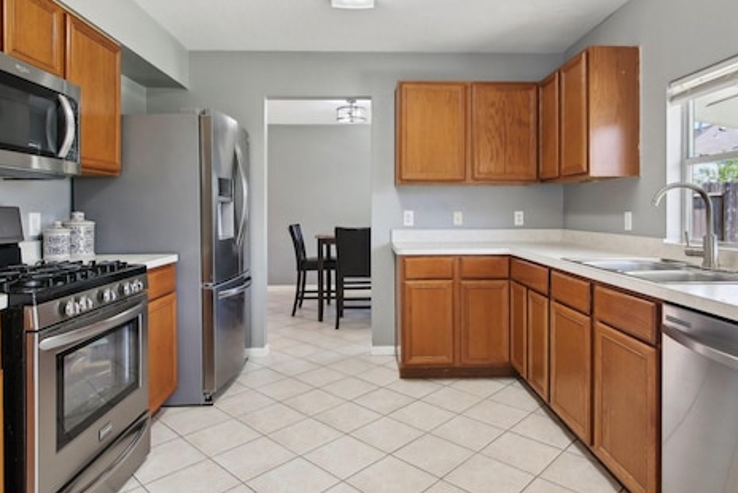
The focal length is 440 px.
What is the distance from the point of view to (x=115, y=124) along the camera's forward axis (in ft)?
8.12

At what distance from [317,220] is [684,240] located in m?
5.04

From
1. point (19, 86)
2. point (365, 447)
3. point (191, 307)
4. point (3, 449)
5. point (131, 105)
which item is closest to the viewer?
point (3, 449)

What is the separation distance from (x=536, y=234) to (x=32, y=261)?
340 cm

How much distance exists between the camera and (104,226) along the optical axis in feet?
8.60

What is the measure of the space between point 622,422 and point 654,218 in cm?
123

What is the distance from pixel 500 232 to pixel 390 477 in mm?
2203

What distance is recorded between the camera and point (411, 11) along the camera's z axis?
274cm

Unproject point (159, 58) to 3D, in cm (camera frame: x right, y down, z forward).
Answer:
(-145, -132, 297)

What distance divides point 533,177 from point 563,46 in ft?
3.65

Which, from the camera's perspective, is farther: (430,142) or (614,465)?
(430,142)

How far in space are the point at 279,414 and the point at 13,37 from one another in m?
2.22

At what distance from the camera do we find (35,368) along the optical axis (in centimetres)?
148

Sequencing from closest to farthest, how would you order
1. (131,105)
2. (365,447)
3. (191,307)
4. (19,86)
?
(19,86), (365,447), (191,307), (131,105)

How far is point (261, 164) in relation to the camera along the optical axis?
3.50 m

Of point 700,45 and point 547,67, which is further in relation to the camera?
point 547,67

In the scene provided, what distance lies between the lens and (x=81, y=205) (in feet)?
8.61

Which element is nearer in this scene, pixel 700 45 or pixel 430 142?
pixel 700 45

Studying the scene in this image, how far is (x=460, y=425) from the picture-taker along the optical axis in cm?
248

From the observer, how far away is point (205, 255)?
2700mm

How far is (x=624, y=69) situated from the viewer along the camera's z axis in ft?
8.21

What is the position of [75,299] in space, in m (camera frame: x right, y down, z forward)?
(-1.06, 0.18, 1.63)

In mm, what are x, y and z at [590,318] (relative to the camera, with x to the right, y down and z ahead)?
(1028, 325, 2017)
